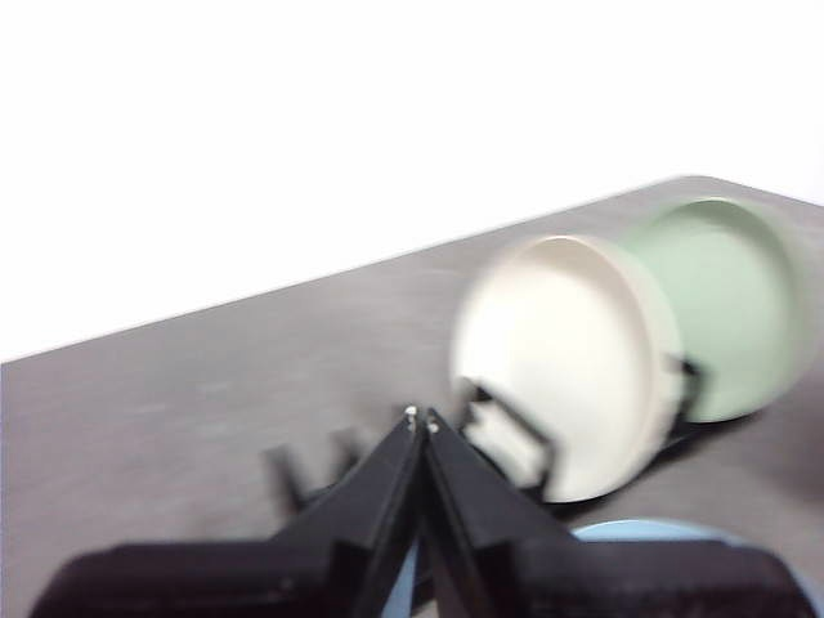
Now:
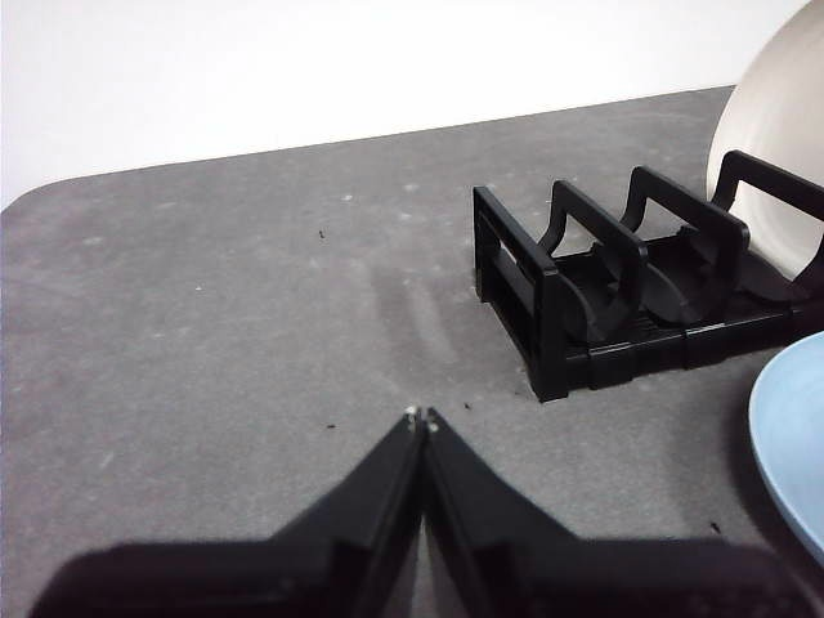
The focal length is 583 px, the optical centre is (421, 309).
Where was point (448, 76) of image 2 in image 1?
[241, 253]
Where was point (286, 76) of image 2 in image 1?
[70, 276]
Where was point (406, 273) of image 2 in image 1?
[217, 512]
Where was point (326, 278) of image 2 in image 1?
[136, 534]
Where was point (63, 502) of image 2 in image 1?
out of view
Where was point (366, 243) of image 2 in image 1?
[174, 476]
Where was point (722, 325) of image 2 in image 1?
hidden
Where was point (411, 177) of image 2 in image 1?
[214, 373]
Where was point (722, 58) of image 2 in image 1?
[476, 209]
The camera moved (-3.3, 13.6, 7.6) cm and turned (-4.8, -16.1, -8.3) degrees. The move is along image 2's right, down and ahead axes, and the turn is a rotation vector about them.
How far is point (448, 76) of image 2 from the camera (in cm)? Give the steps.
In image 1: (241, 253)
Lens distortion: small
Corrected for the turn = (241, 253) rotated by (4.8, 16.1, 8.3) degrees = (422, 193)
Shift in y = 193 − 76 = 117 px
Pixels from centre = 193 − 309 = -116 px
Depth = (focal length × move down − pixels from centre × move ahead) ÷ shift = (583 × 13.6 − (-116) × 7.6) ÷ 117 = (7928.8 − (-881.6)) ÷ 117 = 8810.4 ÷ 117 = 75.3 cm
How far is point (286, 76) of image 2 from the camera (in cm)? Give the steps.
In image 1: (70, 276)
Lens distortion: small
Corrected for the turn = (70, 276) rotated by (4.8, 16.1, 8.3) degrees = (273, 199)
Shift in y = 199 − 76 = 123 px
Pixels from centre = 199 − 309 = -110 px
Depth = (focal length × move down − pixels from centre × move ahead) ÷ shift = (583 × 13.6 − (-110) × 7.6) ÷ 123 = (7928.8 − (-836)) ÷ 123 = 8764.8 ÷ 123 = 71.3 cm
